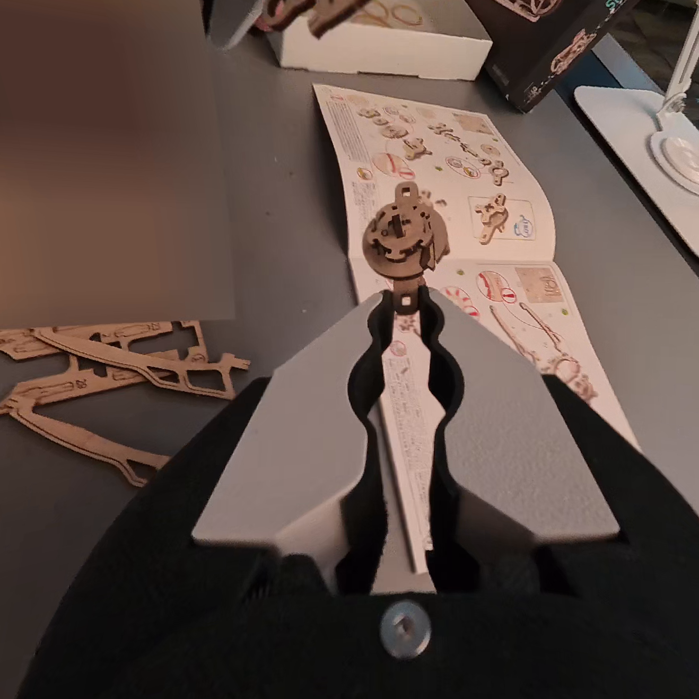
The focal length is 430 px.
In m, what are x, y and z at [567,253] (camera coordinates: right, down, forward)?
(0.154, -0.068, 0.275)

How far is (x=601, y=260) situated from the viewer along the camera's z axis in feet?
0.92

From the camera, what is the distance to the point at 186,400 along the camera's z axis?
185 millimetres

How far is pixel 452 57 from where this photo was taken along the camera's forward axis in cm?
31.7

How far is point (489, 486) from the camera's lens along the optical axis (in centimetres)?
6.9

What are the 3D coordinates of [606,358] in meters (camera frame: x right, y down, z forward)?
(0.159, 0.005, 0.241)

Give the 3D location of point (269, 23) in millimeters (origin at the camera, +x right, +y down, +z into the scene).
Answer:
(-21, -93, 122)

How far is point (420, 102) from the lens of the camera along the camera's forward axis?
312mm

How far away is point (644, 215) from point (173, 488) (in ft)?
1.28

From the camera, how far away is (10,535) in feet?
0.52

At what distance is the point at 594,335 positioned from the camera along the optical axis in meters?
0.25

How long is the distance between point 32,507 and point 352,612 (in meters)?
0.15

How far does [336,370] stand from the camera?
0.326ft

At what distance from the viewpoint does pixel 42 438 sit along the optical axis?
170 mm
